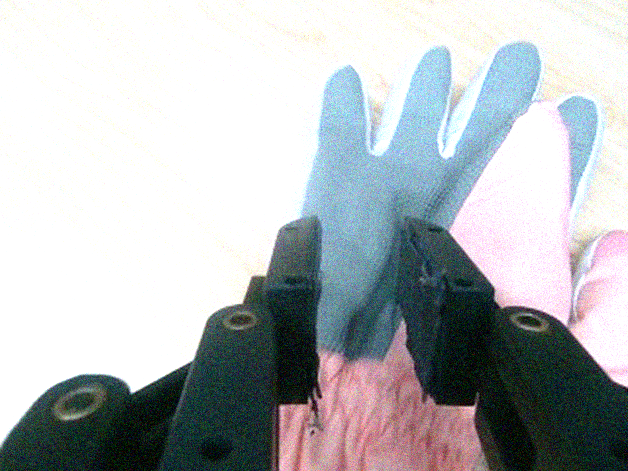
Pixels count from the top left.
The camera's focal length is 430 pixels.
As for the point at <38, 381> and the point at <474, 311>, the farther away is the point at <38, 381>.
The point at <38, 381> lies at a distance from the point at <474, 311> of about 0.16m.
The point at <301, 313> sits 0.08m from the camera.
